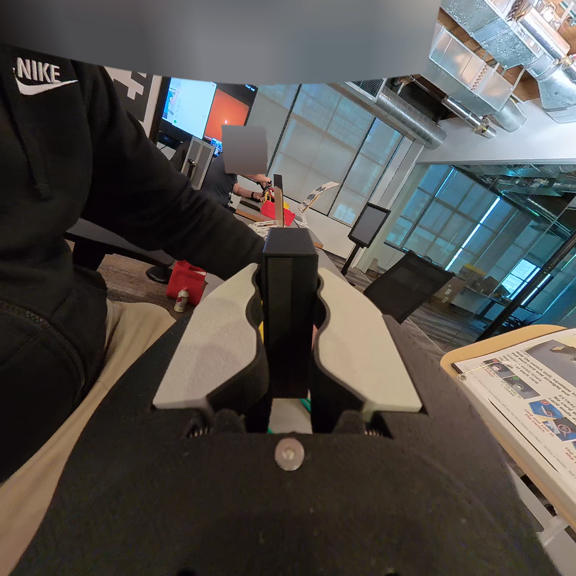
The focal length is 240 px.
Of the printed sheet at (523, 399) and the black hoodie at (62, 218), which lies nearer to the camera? black hoodie
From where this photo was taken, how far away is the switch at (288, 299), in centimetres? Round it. 11
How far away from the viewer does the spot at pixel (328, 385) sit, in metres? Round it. 0.07
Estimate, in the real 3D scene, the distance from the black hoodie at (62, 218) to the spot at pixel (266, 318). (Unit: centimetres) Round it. 27
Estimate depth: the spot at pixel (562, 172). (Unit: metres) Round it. 3.46
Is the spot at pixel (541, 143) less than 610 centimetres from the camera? yep
